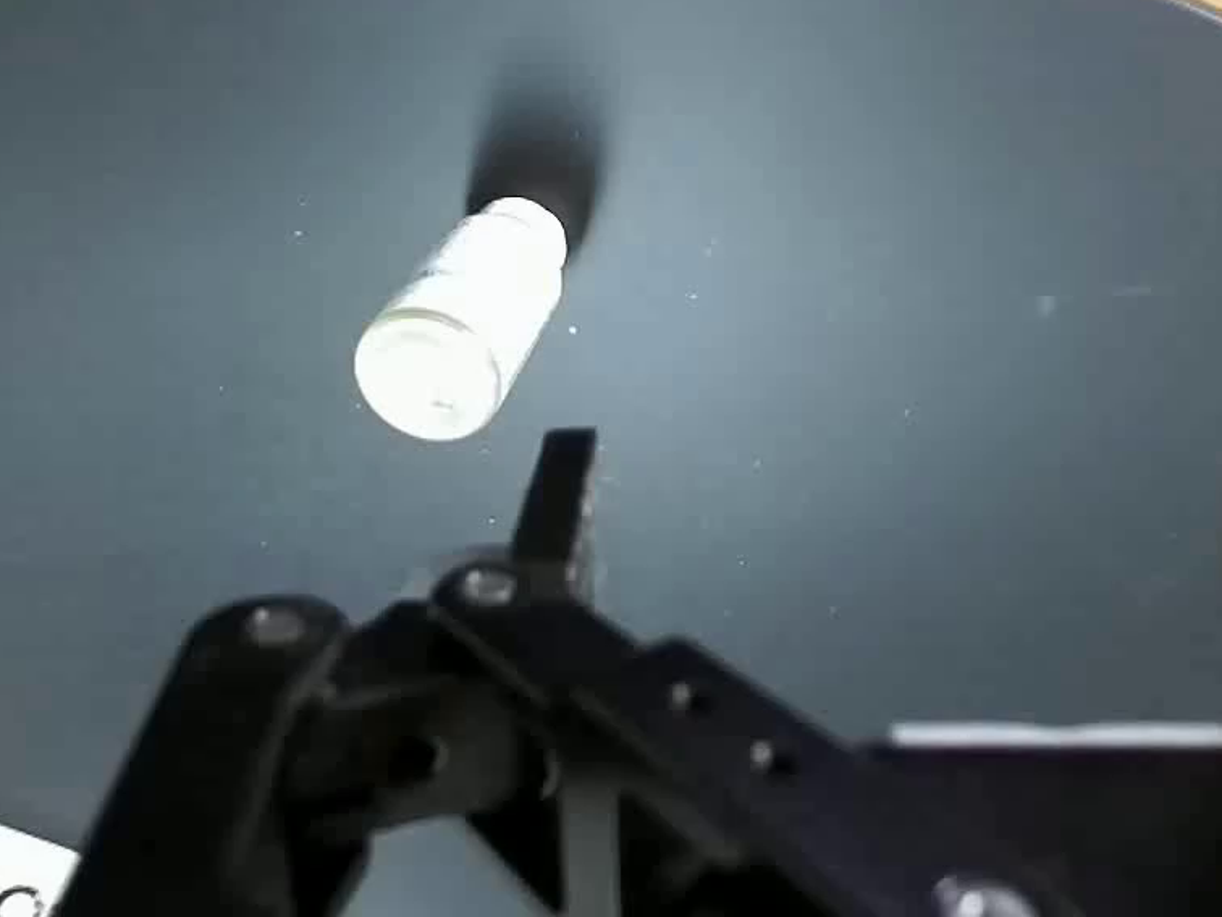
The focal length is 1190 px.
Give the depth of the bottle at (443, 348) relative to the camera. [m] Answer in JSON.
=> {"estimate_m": 0.38}
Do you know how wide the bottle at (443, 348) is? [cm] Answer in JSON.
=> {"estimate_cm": 5}
